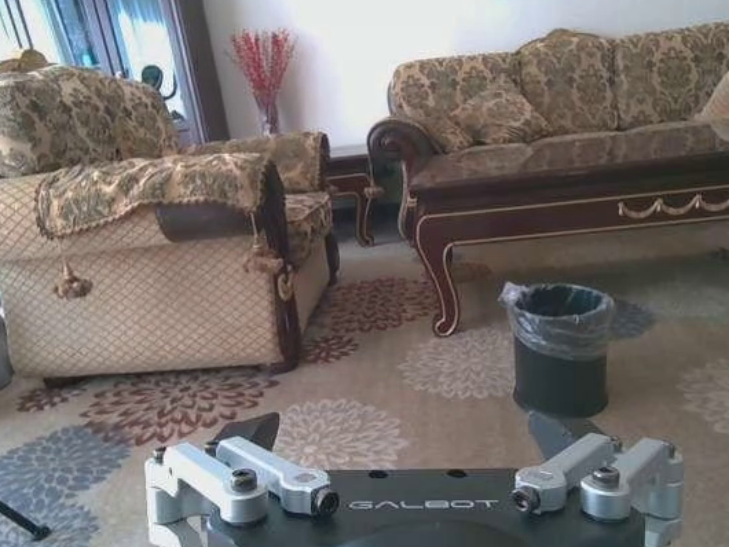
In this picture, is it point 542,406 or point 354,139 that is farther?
point 354,139

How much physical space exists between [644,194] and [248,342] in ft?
4.09

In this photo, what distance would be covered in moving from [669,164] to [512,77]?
1838mm

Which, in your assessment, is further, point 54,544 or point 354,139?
point 354,139

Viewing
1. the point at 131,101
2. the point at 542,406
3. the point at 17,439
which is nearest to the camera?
the point at 542,406

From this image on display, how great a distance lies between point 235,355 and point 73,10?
2.78 m

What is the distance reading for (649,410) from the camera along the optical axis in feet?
4.05

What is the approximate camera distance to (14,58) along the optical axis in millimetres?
1772

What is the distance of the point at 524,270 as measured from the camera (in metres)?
2.33

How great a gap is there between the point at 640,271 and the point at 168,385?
1.80m

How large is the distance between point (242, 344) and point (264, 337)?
2.84 inches

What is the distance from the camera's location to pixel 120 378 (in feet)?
5.83

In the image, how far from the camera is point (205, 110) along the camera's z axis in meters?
3.39

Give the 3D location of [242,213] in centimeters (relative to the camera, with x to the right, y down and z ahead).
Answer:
(-30.5, -14.9, 138.0)

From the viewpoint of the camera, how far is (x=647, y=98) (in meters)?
3.07

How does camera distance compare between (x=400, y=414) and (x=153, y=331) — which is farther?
(x=153, y=331)

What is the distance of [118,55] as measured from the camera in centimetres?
329.5

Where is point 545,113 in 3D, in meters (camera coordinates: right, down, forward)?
(1.055, -0.931, 3.165)

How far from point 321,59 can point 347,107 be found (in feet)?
1.10

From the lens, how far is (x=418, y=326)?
1.89m

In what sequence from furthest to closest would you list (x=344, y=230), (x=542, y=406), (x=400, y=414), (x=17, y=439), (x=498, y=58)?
(x=344, y=230), (x=498, y=58), (x=17, y=439), (x=400, y=414), (x=542, y=406)

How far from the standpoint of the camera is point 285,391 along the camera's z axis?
1566 mm

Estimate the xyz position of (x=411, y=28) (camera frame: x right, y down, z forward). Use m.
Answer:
(0.298, -1.528, 3.432)
